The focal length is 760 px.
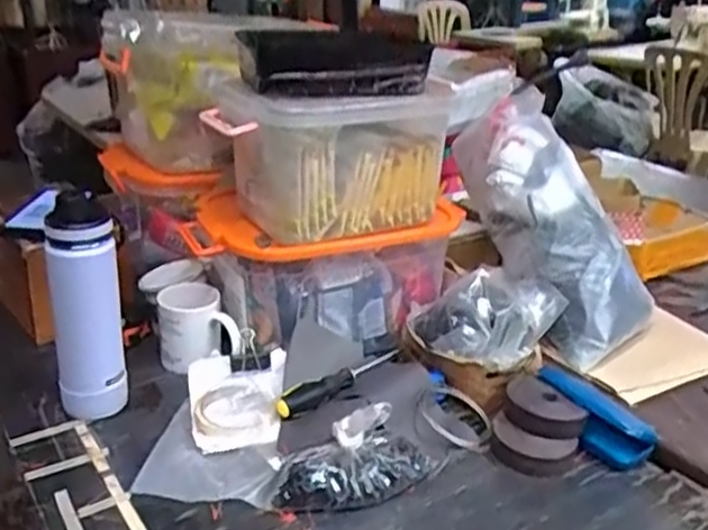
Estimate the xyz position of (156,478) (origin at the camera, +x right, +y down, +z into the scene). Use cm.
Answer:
(-20.7, 22.5, 79.7)

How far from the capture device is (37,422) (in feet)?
3.02

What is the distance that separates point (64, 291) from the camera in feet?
2.81

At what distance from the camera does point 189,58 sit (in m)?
0.96

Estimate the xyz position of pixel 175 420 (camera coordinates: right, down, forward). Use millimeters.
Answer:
(-208, 181, 883)

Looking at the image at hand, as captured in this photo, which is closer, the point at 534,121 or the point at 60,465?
the point at 60,465

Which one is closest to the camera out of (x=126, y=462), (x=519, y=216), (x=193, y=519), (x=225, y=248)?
(x=193, y=519)

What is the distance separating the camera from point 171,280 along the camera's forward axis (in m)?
1.06

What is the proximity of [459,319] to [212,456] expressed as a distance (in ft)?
1.09

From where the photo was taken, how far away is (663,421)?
0.90 metres

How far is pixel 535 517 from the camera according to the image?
2.559ft

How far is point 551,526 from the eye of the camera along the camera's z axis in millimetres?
773

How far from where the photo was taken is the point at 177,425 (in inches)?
34.54

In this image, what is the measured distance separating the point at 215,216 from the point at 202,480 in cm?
37.0

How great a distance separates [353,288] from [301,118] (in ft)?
0.78

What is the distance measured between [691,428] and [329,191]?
1.657 ft

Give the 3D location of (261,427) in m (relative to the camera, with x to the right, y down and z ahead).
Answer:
(-0.104, 0.182, 0.848)

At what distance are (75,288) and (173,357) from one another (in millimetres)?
174

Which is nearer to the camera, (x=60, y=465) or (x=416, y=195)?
(x=60, y=465)

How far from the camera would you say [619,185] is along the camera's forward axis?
1408 mm

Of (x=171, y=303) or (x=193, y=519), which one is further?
(x=171, y=303)

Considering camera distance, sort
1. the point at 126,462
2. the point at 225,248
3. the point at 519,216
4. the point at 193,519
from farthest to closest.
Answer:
the point at 519,216, the point at 225,248, the point at 126,462, the point at 193,519

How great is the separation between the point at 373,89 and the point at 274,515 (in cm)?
48.0
